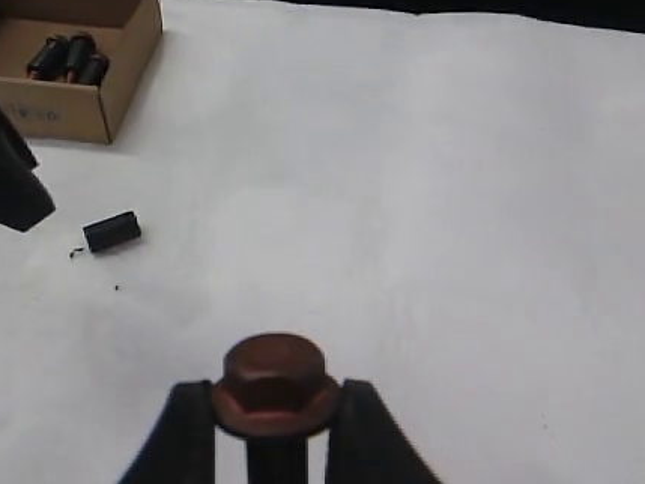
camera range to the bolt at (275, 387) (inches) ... 4.1
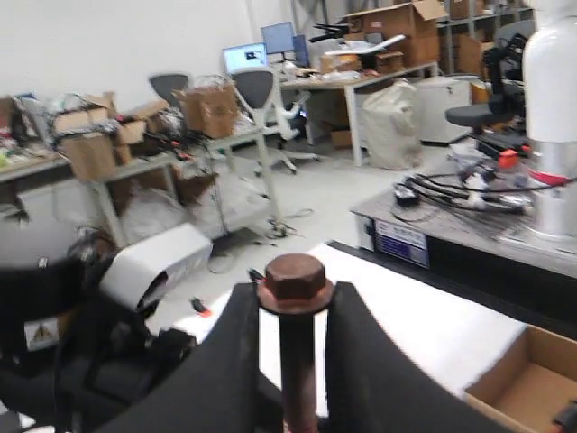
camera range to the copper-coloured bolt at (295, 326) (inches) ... 4.1
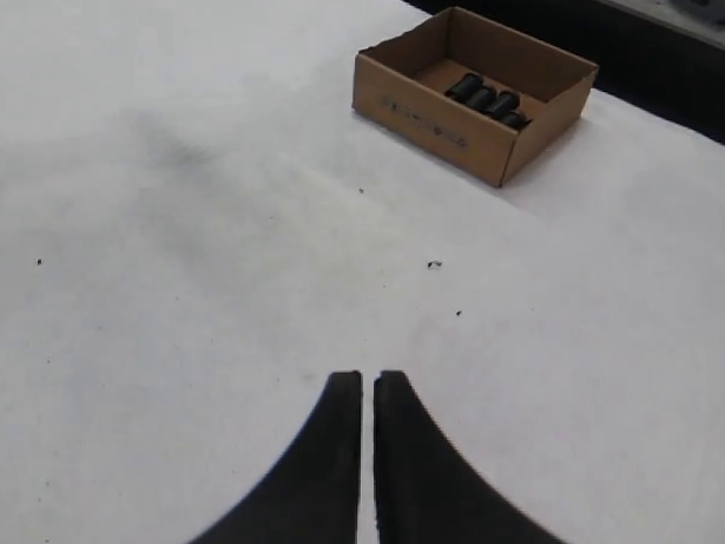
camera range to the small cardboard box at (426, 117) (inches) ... 17.8
